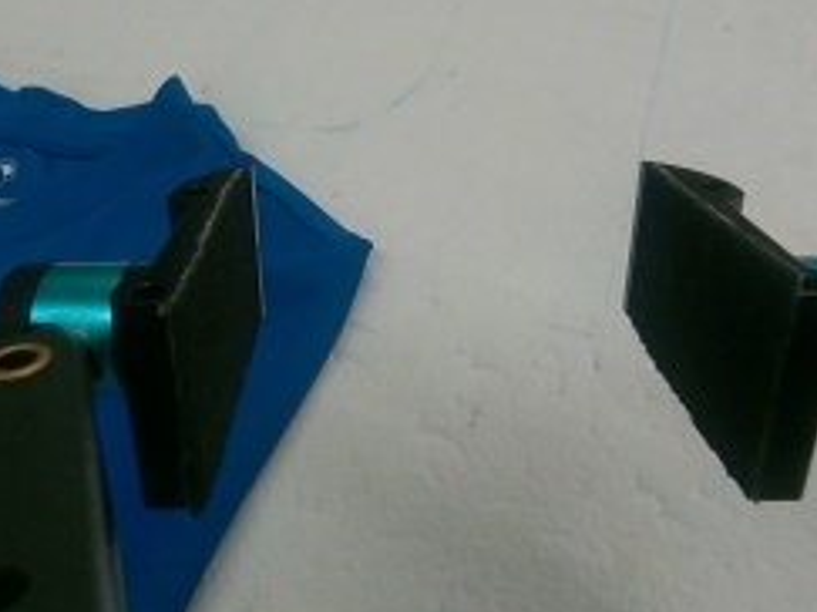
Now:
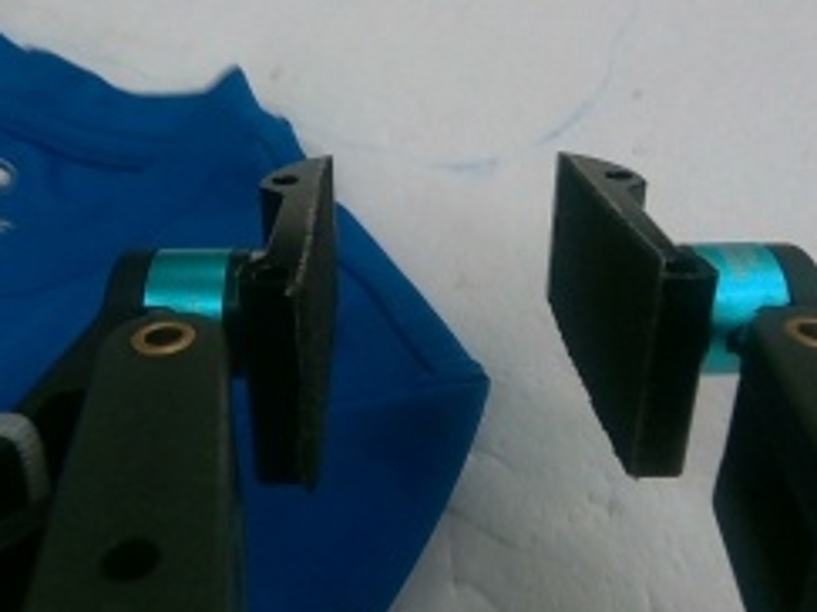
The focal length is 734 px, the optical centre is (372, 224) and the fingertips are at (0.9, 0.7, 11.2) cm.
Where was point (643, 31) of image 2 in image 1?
[457, 37]
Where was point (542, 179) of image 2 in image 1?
[391, 130]
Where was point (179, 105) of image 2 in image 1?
[135, 112]
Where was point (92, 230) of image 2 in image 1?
[78, 192]
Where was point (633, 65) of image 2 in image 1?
[451, 57]
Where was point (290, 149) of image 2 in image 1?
[218, 126]
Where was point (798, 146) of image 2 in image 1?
[555, 93]
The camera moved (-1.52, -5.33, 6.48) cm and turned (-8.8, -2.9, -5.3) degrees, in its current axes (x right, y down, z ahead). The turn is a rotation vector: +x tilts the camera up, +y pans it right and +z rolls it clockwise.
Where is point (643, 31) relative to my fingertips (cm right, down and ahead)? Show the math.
Same point in image 1: (457, 37)
Lens distortion: small
Corrected for the turn = (457, 37) rotated by (8.8, 2.9, 5.3) degrees = (524, -80)
Shift in x = 524 − 643 = -119 px
Pixels from centre = 524 − 372 = 152 px
Depth = (focal length × move right − pixels from centre × move ahead) ÷ shift = (734 × (-1.52) − 152 × 6.48) ÷ (-119) = (-1115.68 − 984.96) ÷ (-119) = -2100.64 ÷ (-119) = 17.7 cm
Right of the camera = (x − centre x) × depth ÷ focal length = (643 − 372) × 17.7 ÷ 734 = 6.5 cm
Down from the camera = (y − centre y) × depth ÷ focal length = (31 − 224) × 17.7 ÷ 734 = -4.7 cm
From the fingertips = (right, down, depth) − fingertips = (6.5, -4.7, 17.7) − (0.9, 0.7, 11.2) = (5.6, -5.4, 6.5) cm
Between the fingers? no
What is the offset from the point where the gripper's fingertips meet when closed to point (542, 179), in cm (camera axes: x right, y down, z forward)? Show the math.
Same point in image 1: (391, 130)
Lens distortion: small
Corrected for the turn = (391, 130) rotated by (8.8, 2.9, 5.3) degrees = (444, 16)
Shift in y = 16 − 179 = -163 px
Pixels from centre = 16 − 224 = -208 px
Depth = (focal length × move down − pixels from centre × move ahead) ÷ shift = (734 × (-5.33) − (-208) × 6.48) ÷ (-163) = (-3912.22 − (-1347.84)) ÷ (-163) = -2564.38 ÷ (-163) = 15.7 cm
Right of the camera = (x − centre x) × depth ÷ focal length = (542 − 372) × 15.7 ÷ 734 = 3.6 cm
Down from the camera = (y − centre y) × depth ÷ focal length = (179 − 224) × 15.7 ÷ 734 = -1.0 cm
From the fingertips = (right, down, depth) − fingertips = (3.6, -1.0, 15.7) − (0.9, 0.7, 11.2) = (2.7, -1.7, 4.5) cm
Between the fingers? no
